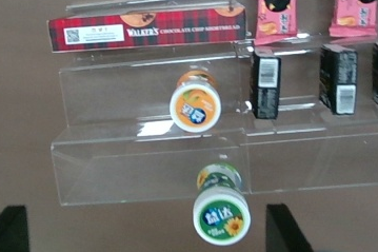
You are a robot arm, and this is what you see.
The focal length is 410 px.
Query: What direction, left or right, puts the gripper in line with the green-lidded cup located at (x=220, y=214)?
Result: To line up with the green-lidded cup located at (x=220, y=214), the gripper must shift right.
Query: I need the approach-axis distance from the fingertips to the green-lidded cup located at (x=220, y=214). Report lengths in millimetres. Roughly is fine.
Result: The gripper's remaining advance to be level with the green-lidded cup located at (x=220, y=214) is 222 mm.
Query: quick one: wrist camera frame, up or down for the fingers to point at the green-lidded cup located at (x=220, y=214)
Result: In the wrist camera frame, the gripper points at the green-lidded cup located at (x=220, y=214) by going down.
